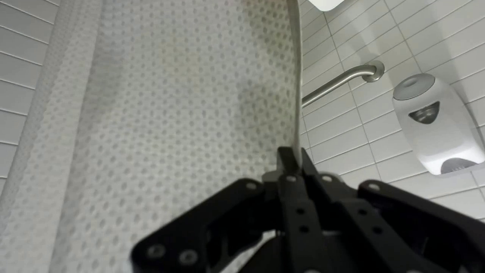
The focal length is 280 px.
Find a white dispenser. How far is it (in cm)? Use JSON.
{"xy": [435, 130], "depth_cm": 74.3}
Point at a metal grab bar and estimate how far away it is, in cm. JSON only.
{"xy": [337, 83], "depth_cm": 107.3}
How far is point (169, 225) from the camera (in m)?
0.094
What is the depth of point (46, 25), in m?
0.760
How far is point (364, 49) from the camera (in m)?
1.096
